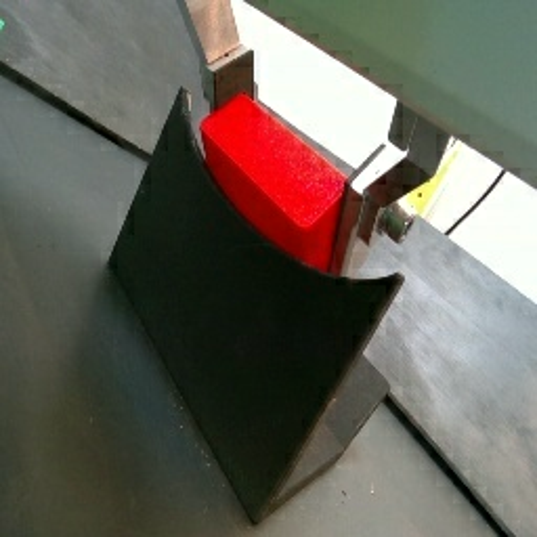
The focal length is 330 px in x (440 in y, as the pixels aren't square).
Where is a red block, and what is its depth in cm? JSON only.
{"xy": [286, 191], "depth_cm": 15.4}
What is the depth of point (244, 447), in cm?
11.2
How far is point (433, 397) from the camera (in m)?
0.295
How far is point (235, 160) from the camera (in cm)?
16.6
